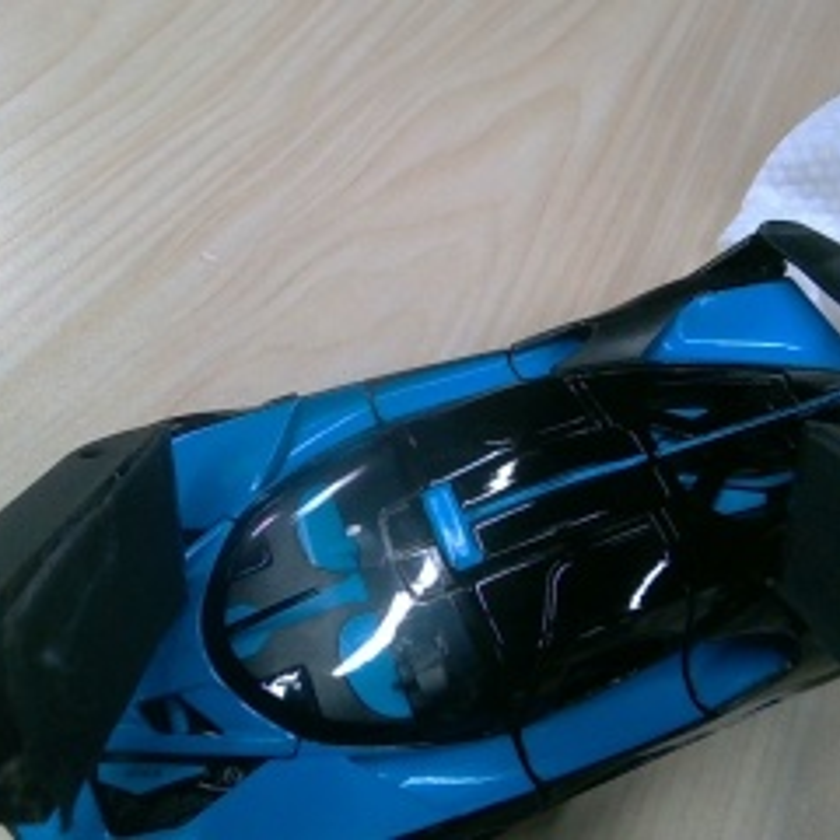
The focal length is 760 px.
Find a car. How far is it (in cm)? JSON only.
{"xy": [484, 614], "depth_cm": 8.1}
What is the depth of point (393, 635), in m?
0.08
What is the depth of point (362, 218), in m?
0.17
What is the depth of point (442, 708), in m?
0.08
